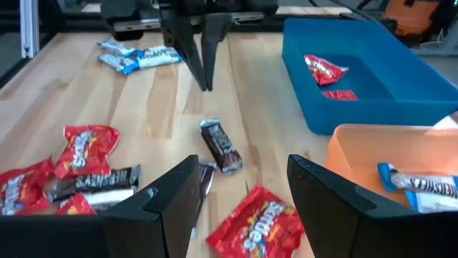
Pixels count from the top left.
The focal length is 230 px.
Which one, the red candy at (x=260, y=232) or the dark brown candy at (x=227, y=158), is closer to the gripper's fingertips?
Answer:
The red candy.
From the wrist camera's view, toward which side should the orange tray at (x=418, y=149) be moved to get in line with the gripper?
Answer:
Left.
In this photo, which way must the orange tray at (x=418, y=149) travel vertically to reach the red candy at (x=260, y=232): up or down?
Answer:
Down.
